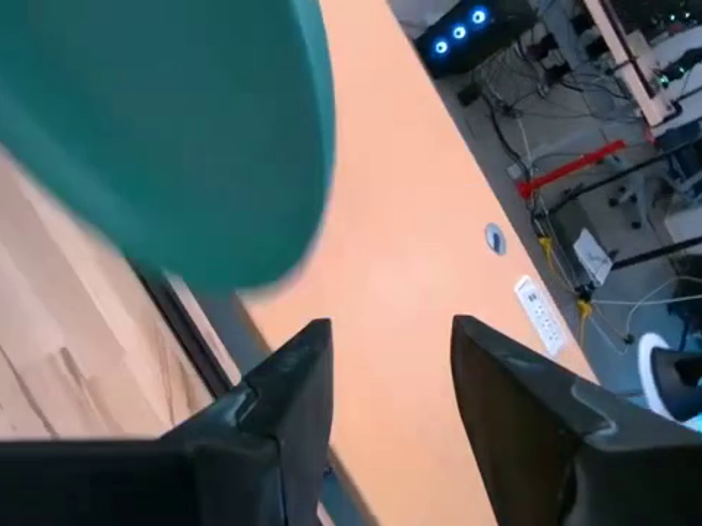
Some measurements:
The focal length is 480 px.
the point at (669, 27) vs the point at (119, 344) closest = The point at (119, 344)
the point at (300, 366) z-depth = 0.077 m
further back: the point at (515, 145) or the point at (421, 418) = The point at (515, 145)
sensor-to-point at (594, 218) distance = 3.373 m
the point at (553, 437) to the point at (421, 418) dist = 0.721 m
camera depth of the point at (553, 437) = 0.063 m
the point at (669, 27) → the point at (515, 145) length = 0.952 m
